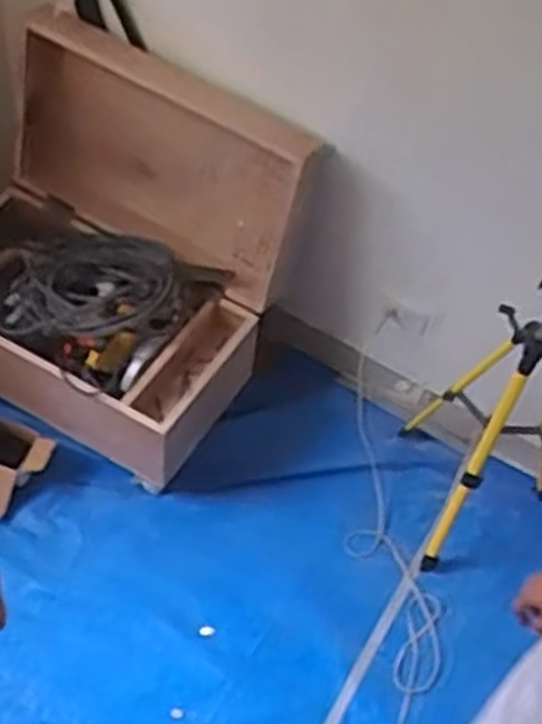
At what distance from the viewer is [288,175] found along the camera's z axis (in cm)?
200.4

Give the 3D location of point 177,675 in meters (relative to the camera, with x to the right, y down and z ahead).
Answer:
(-0.195, 0.653, 1.976)

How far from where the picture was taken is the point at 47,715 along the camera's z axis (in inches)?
76.39

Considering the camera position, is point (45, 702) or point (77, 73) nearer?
point (45, 702)

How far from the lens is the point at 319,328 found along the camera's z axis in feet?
7.770

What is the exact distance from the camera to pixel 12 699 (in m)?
1.956

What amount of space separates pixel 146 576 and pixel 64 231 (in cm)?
79.0

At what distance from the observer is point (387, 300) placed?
2.121m

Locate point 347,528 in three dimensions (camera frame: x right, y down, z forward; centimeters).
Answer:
(17.3, 37.4, 217.3)

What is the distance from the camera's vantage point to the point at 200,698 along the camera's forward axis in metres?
1.960

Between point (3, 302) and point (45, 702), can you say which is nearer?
point (45, 702)

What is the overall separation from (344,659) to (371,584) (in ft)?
0.605

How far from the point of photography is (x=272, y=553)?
6.997 feet

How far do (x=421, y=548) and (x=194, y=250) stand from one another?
0.837 m

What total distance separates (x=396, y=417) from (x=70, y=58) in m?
1.042

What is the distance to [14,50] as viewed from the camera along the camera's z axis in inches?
87.15

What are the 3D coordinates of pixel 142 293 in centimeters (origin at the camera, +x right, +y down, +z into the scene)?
(-27.6, -14.2, 216.2)

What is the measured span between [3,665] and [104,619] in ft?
0.739

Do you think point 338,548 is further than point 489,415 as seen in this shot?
Yes

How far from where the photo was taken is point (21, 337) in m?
2.146

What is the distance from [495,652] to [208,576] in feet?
2.068
